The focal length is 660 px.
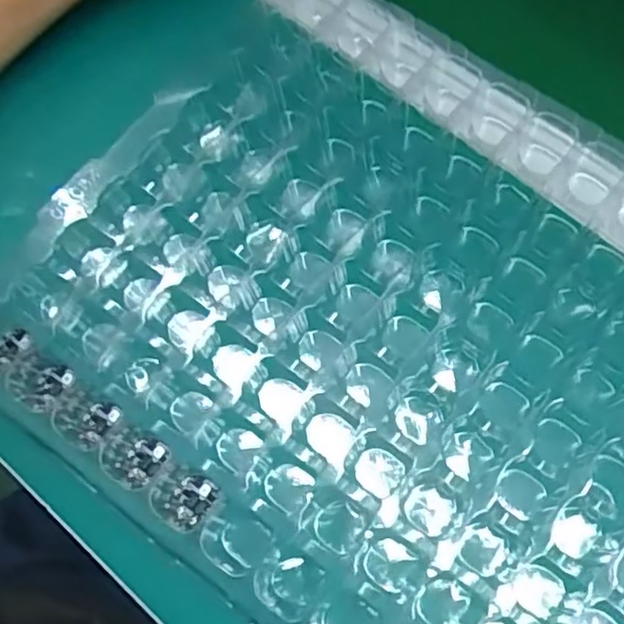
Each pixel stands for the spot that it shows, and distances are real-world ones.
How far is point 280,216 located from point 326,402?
0.107 meters

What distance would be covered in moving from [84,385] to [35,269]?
6.5 centimetres

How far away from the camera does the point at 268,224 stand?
1.206 feet

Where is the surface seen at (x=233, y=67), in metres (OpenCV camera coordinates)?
(-0.043, -0.136, 0.389)

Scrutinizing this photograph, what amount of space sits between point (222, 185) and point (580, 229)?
196mm

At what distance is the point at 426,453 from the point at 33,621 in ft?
0.834

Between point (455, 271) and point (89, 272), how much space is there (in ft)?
0.632

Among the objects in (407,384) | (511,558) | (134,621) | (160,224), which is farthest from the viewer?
(134,621)

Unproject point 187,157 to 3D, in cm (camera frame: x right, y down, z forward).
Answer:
(-6.7, -8.4, 37.9)

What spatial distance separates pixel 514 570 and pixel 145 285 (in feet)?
0.768

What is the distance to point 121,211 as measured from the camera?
0.370 m

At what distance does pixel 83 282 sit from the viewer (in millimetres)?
358

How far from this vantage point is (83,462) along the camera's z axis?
12.62 inches

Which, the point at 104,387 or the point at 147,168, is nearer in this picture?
the point at 104,387

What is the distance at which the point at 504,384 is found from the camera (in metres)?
0.328

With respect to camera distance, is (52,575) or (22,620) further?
(52,575)

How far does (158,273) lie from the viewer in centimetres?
36.2

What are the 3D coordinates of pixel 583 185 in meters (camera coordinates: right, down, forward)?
(0.153, -0.071, 0.366)

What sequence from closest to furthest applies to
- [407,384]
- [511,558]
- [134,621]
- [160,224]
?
[511,558], [407,384], [160,224], [134,621]

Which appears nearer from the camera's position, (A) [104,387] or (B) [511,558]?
(B) [511,558]

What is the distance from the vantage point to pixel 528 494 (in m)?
0.311

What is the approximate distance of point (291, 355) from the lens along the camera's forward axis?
0.334m

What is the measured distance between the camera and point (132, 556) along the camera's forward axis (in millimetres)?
326
